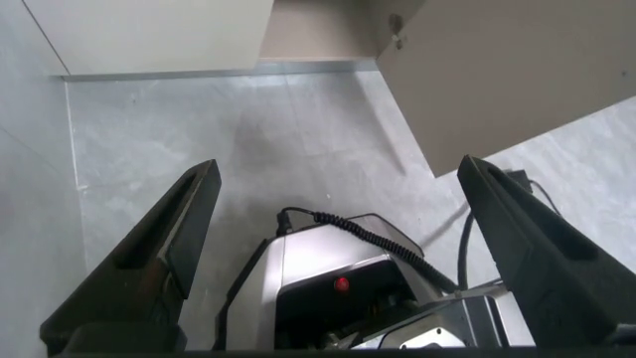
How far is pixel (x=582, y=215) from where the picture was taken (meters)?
The depth is 1.374 m.

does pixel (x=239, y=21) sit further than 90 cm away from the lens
No

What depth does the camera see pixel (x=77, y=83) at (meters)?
Looks like 0.749 m.

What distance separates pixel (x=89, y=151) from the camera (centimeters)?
I'd estimate 72.4 cm.

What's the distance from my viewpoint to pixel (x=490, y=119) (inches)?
Roughly 28.8 in from the viewpoint.

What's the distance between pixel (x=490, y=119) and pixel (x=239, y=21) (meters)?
Approximately 0.584 m.

